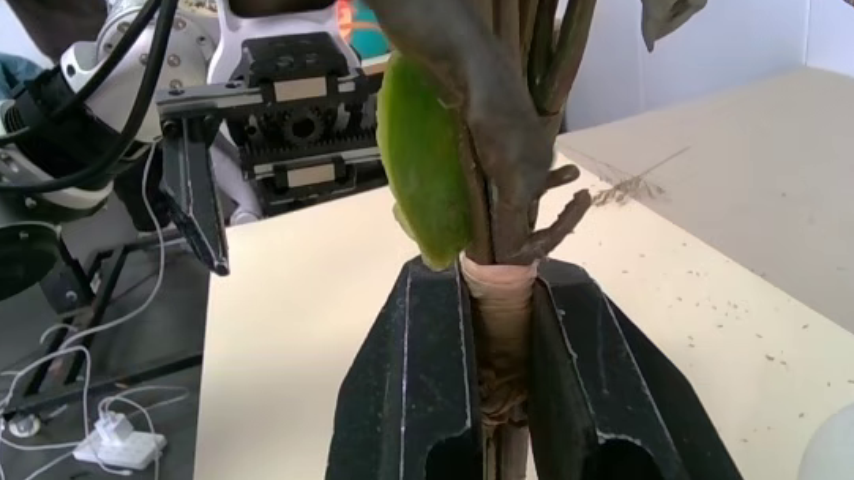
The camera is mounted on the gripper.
Along its longest axis, the green leaf at column 419, row 131 measures 2.5 centimeters.
